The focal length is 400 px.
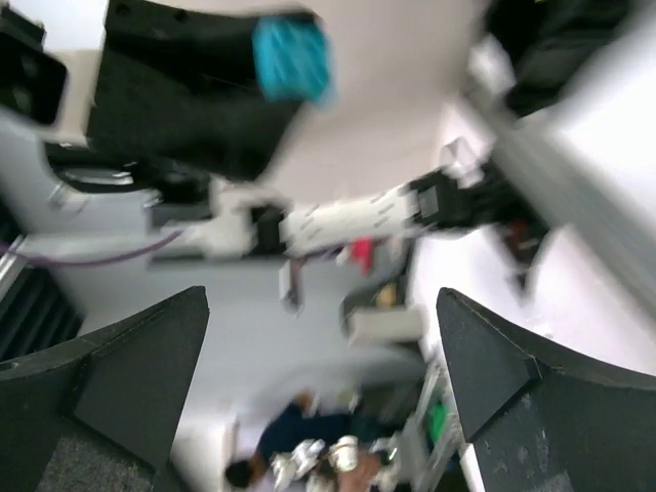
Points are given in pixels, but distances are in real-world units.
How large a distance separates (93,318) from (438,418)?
10.075ft

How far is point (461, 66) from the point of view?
0.737m

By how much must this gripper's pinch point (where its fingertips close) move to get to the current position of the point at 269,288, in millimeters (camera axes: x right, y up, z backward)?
(-495, -316, -2828)

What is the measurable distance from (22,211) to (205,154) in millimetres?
2901

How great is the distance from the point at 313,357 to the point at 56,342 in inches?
73.78

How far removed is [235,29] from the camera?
19.7 cm

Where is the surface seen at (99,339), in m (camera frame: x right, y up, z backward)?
(-0.054, -0.022, -0.092)

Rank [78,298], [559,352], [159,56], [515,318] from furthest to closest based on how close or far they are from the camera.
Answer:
[78,298] > [515,318] > [159,56] > [559,352]

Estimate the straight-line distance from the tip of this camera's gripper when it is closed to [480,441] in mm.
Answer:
70

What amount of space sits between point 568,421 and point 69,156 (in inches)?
12.54

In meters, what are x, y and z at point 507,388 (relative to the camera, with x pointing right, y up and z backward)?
(0.037, -0.032, -0.087)

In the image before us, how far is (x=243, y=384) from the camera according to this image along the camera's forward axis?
9.889ft

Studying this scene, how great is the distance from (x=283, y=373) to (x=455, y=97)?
267.3cm

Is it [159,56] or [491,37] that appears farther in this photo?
[491,37]

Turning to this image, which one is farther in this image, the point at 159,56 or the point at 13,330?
the point at 13,330

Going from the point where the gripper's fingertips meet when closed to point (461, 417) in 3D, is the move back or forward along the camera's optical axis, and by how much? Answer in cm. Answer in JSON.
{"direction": "back", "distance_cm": 3.0}

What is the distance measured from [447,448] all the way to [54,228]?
267.8 centimetres

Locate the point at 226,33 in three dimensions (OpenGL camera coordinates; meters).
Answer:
(-0.055, 0.105, -0.200)

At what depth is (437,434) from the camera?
3.053ft

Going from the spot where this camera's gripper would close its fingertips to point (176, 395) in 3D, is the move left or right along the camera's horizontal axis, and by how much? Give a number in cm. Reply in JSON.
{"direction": "left", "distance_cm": 4.3}

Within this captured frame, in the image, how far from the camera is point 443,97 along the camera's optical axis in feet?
2.545

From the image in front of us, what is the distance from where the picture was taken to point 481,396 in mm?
103

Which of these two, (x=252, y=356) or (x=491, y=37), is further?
(x=252, y=356)

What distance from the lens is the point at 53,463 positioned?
0.233 ft

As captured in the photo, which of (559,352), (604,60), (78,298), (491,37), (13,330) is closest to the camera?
(559,352)

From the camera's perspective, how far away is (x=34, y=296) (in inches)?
108.03

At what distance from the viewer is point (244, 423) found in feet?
10.288
